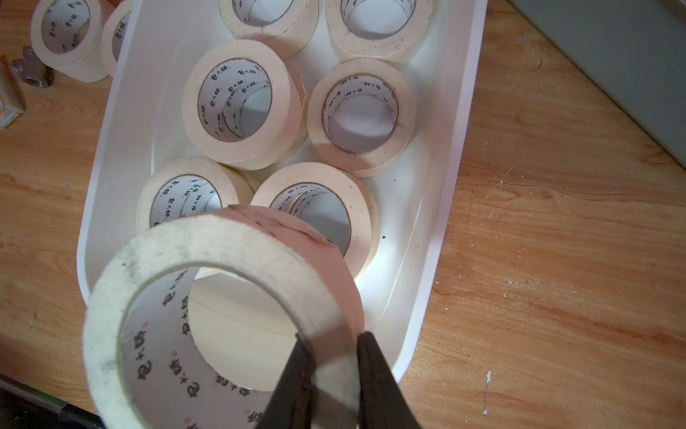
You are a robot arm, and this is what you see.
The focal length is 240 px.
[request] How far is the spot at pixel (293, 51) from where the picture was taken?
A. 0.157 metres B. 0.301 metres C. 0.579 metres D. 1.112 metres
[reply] B
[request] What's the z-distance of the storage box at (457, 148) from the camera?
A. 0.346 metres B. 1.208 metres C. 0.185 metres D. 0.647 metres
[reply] C
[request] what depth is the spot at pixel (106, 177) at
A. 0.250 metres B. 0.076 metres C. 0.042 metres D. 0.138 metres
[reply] A
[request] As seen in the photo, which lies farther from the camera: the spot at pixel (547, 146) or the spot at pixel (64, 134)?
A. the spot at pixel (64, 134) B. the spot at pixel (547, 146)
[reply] A
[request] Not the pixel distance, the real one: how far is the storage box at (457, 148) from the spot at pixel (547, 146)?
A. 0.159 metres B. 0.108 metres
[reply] A
